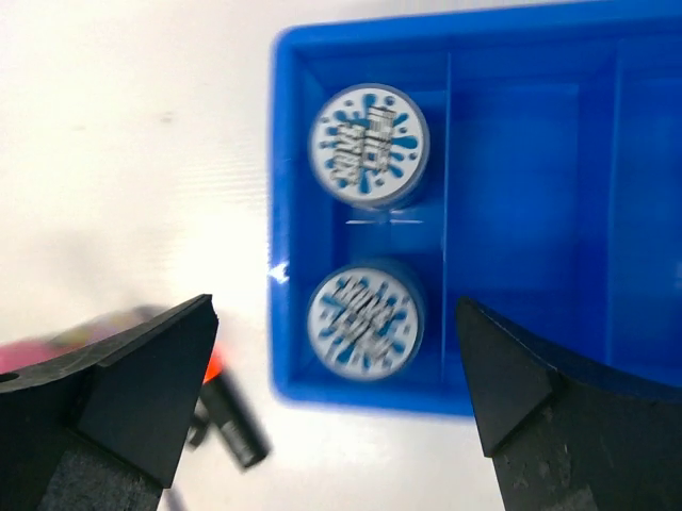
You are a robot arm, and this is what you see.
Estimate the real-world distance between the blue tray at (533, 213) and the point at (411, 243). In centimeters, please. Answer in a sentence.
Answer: The distance of the blue tray at (533, 213) from the point at (411, 243) is about 8.1 centimeters.
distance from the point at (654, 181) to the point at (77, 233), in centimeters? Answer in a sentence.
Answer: Taking depth into account, the point at (654, 181) and the point at (77, 233) are 42.7 centimeters apart.
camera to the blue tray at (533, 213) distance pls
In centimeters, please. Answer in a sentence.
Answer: Looking through the camera, the blue tray at (533, 213) is about 27.0 centimeters away.
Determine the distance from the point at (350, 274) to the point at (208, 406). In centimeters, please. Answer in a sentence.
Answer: The distance of the point at (350, 274) from the point at (208, 406) is about 17.2 centimeters.
